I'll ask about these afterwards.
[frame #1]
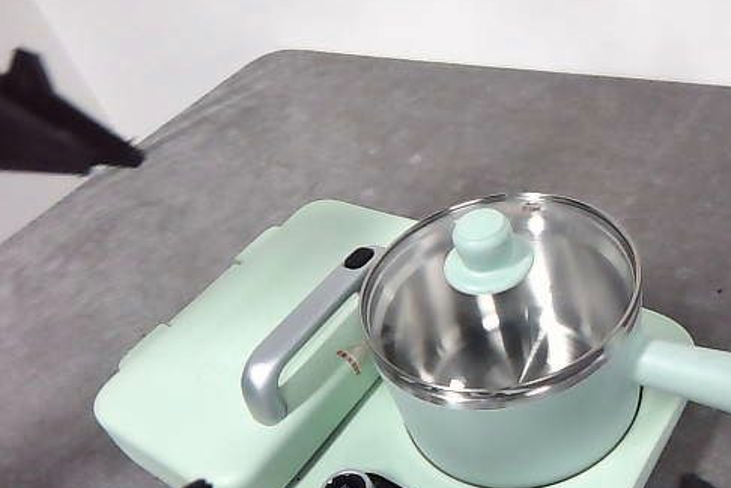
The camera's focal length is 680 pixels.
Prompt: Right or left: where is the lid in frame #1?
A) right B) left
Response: A) right

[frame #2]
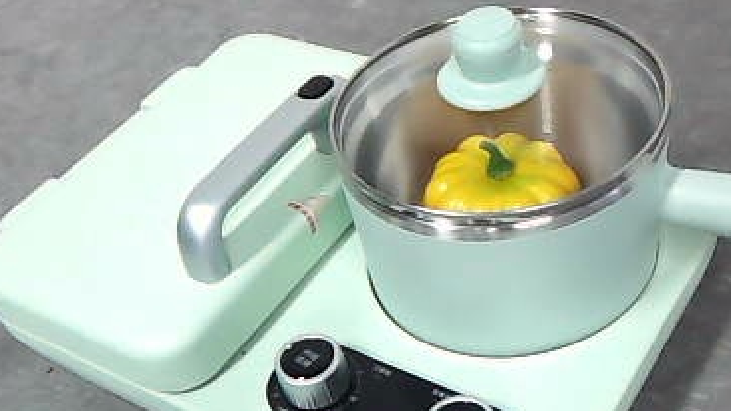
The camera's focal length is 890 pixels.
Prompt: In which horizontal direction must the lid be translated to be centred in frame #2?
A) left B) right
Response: A) left

